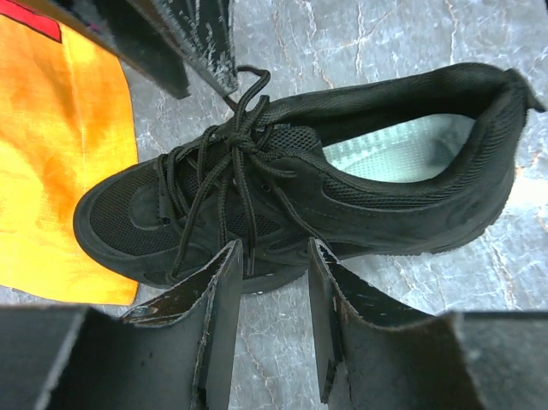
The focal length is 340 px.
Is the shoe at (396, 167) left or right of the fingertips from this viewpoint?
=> right
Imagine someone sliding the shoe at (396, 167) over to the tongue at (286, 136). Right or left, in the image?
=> left
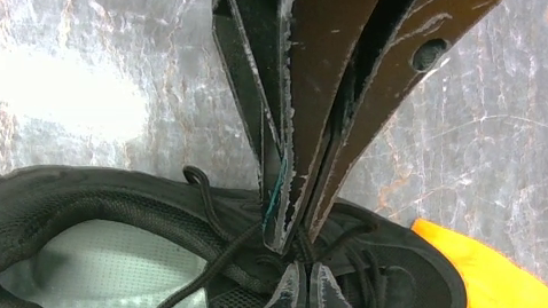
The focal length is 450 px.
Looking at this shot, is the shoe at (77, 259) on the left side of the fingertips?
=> yes
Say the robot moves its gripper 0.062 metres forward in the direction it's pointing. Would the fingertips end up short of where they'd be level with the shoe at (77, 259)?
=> no
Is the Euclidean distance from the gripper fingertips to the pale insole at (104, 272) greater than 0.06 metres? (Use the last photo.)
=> yes
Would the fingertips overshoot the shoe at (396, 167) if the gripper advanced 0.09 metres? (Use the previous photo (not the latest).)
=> yes
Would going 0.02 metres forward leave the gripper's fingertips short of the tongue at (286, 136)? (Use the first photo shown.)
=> yes
